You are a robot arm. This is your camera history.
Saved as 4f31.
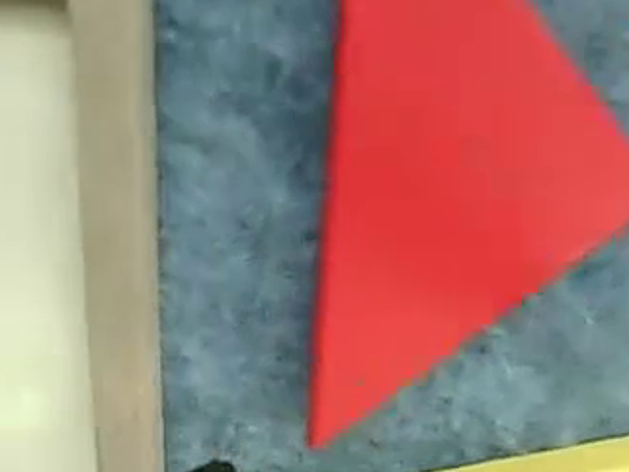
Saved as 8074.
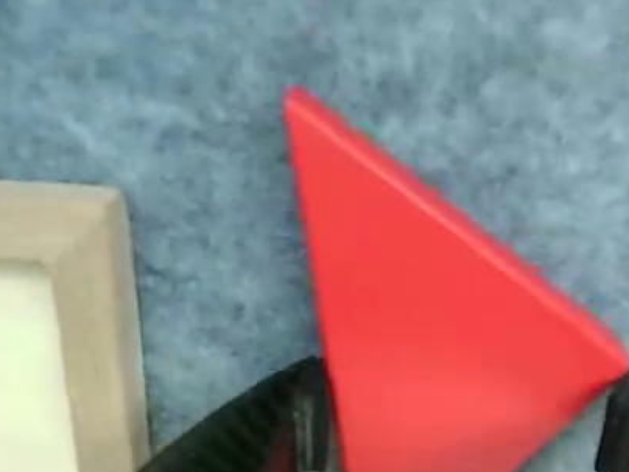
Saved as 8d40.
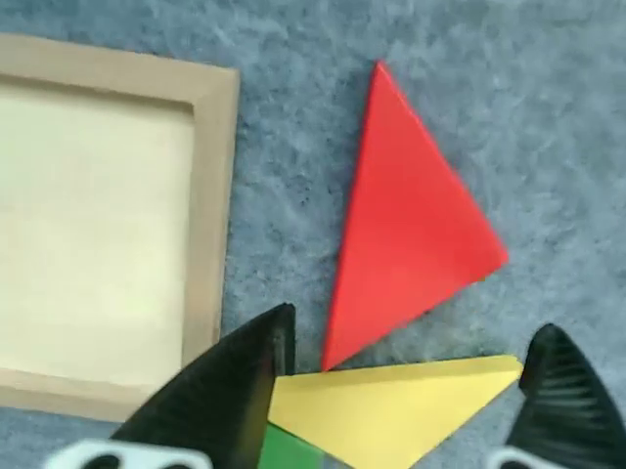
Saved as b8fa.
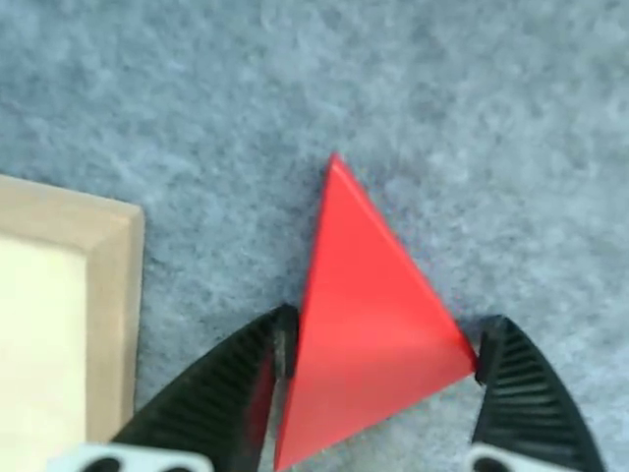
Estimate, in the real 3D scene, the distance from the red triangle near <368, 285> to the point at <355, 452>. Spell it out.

sixty-seven millimetres

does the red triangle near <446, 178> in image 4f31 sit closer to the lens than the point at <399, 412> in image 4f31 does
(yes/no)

yes

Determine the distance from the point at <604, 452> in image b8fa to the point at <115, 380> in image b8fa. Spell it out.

one hundred forty-six millimetres

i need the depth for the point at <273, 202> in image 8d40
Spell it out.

one hundred thirty-three millimetres

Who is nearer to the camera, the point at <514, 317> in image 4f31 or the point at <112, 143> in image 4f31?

the point at <112, 143> in image 4f31

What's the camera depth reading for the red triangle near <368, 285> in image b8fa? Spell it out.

one hundred three millimetres

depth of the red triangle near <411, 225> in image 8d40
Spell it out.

one hundred twenty-seven millimetres

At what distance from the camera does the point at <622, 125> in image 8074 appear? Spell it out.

one hundred one millimetres

